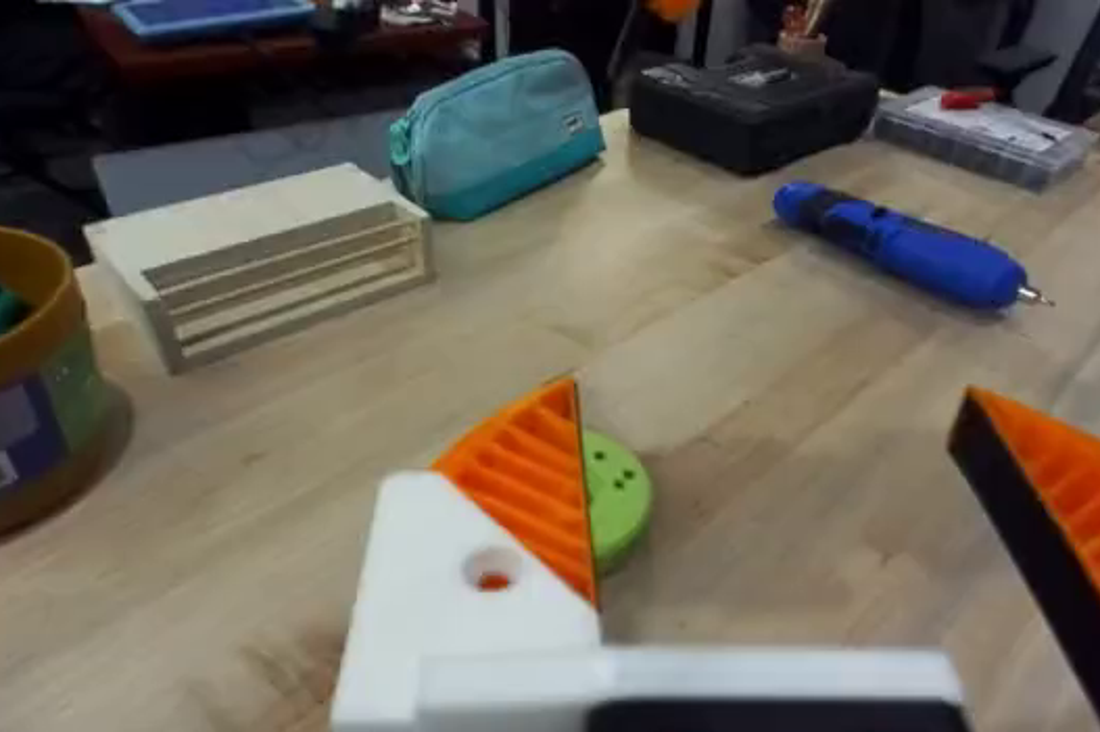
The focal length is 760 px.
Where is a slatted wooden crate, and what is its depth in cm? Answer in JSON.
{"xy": [264, 255], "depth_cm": 48.5}
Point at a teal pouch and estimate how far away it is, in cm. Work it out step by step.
Location: (497, 128)
Endpoints: (465, 74), (522, 195)
Size in pixels = sqrt((522 - 465)**2 + (195 - 74)**2) = 134 px
Real size ~ 10.5 cm
Distance = focal length * real size / size in pixels = 760 * 10.5 / 134 = 59.6 cm
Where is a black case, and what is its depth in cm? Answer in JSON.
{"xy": [752, 103], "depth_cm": 71.9}
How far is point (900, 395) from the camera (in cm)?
47.5
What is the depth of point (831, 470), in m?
0.418
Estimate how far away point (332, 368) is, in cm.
46.3
